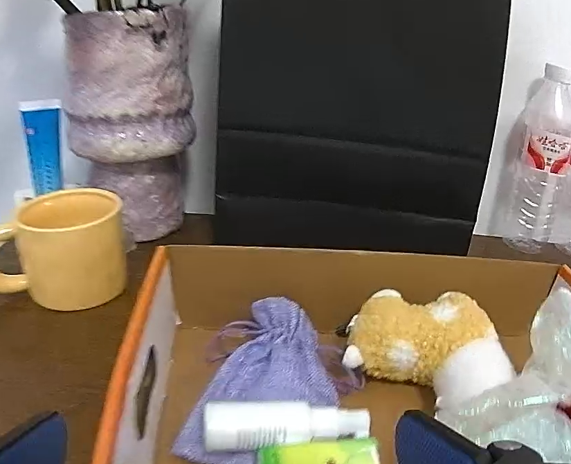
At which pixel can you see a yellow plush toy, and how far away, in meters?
(424, 339), 0.326 meters

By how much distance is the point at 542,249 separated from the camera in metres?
0.593

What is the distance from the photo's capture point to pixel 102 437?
7.73 inches

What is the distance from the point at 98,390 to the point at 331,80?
313 mm

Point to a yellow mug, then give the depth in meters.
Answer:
(71,249), 0.382 meters

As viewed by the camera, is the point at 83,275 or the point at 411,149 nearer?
the point at 83,275

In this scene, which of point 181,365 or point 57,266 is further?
point 57,266

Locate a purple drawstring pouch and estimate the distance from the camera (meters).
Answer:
(272, 363), 0.319 meters

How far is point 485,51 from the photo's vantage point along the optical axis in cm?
41.3

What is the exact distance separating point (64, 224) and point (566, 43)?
588 mm

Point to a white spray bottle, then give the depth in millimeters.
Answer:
[279,424], 270 millimeters

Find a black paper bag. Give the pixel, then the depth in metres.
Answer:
(362, 100), 0.443 metres

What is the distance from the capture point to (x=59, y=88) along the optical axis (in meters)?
0.565

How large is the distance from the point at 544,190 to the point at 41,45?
61.2 centimetres

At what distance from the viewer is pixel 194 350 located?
0.363 meters

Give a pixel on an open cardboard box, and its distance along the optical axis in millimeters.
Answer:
[133, 370], 253 millimeters

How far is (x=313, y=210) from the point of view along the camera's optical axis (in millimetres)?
487

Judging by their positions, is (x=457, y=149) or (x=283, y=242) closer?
(x=457, y=149)

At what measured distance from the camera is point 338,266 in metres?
0.377

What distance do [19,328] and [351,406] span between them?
0.267 m

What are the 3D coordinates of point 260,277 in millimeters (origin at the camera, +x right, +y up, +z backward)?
(-18, -33, -375)

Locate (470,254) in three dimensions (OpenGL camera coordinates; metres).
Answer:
(0.212, -0.022, -0.568)

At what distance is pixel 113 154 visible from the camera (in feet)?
1.522
